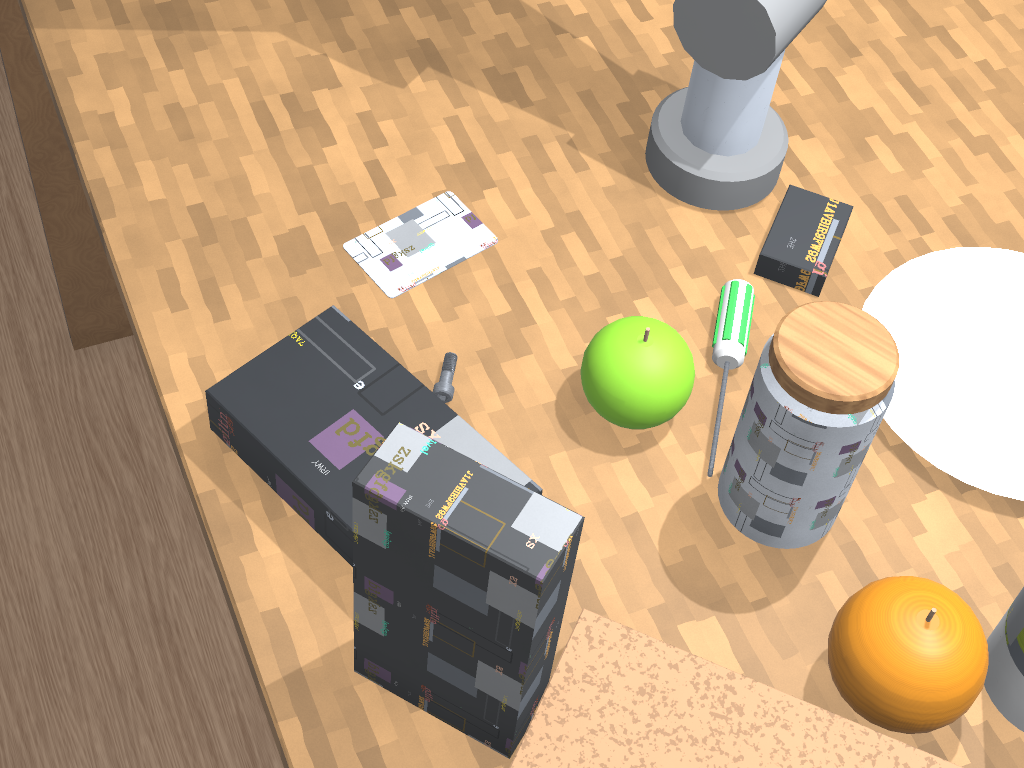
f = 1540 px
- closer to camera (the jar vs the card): The jar.
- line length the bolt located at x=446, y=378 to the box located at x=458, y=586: 25.1 cm.
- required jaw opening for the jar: 6.7 cm.
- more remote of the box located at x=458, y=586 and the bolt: The bolt.
